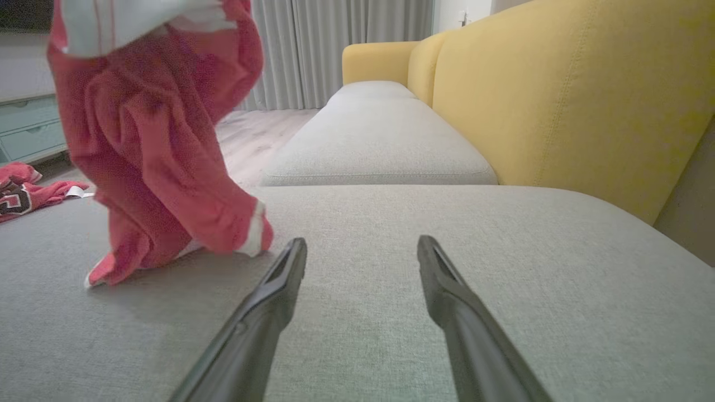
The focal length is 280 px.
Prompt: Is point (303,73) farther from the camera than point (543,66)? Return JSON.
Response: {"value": true}

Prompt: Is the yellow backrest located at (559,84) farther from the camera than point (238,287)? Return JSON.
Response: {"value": true}

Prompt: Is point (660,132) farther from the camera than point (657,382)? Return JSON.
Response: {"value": true}

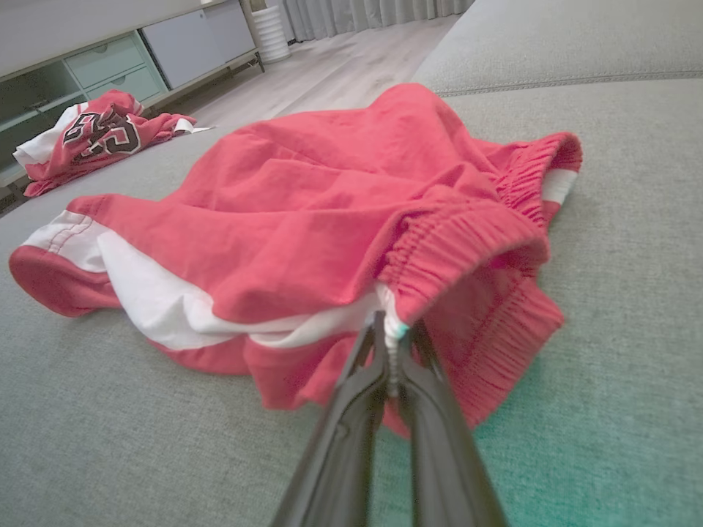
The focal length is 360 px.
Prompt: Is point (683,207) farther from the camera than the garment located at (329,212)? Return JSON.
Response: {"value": true}

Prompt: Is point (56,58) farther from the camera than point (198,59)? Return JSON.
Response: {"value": false}

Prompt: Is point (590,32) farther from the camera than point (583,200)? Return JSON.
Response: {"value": true}

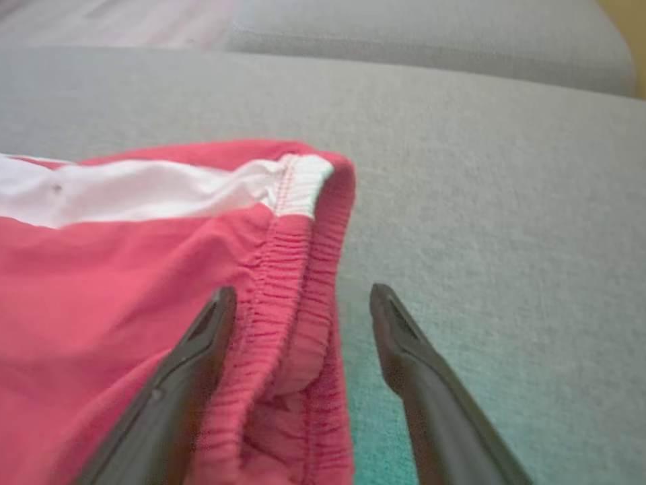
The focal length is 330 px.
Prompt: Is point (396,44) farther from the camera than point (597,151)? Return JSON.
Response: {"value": true}

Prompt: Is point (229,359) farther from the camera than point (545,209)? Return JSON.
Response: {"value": false}

